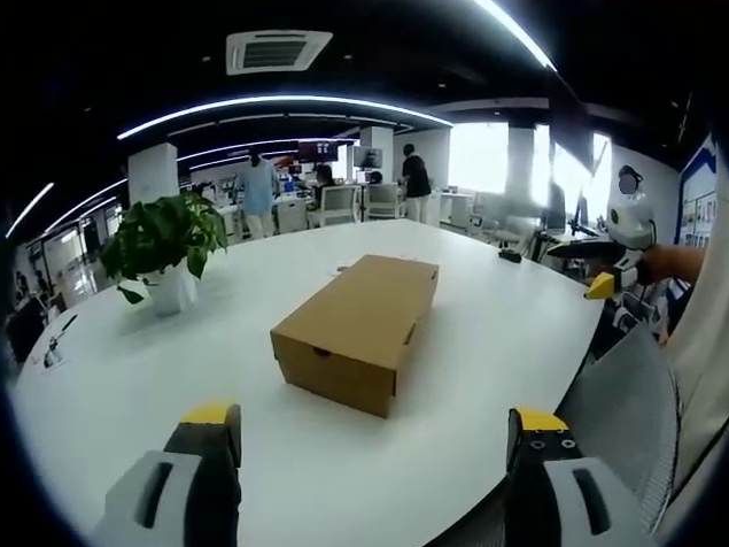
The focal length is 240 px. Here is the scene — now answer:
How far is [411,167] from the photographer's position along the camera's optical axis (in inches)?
126.64

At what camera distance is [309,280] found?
2.039 feet

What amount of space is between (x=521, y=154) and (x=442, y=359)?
194.64 inches

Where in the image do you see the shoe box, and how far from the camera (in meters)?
(357,331), 0.268 meters

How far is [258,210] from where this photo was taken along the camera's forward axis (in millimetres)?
2561

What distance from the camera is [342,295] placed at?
347 mm

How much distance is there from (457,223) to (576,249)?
462.1 cm

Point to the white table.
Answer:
[134,378]

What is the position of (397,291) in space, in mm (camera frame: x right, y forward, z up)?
(50, 359, -27)

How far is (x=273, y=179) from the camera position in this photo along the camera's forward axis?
8.544 ft

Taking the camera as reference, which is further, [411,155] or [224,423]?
[411,155]

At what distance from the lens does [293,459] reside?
0.644ft

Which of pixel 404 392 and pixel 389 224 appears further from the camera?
pixel 389 224

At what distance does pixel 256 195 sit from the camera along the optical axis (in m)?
2.485

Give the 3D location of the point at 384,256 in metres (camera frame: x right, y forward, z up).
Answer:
(0.040, 0.499, 0.034)

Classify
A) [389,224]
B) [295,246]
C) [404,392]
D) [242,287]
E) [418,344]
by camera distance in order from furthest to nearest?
[389,224] > [295,246] > [242,287] > [418,344] > [404,392]

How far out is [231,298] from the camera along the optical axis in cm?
54.2

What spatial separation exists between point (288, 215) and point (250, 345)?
2906mm

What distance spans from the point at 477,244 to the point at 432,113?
483.4cm
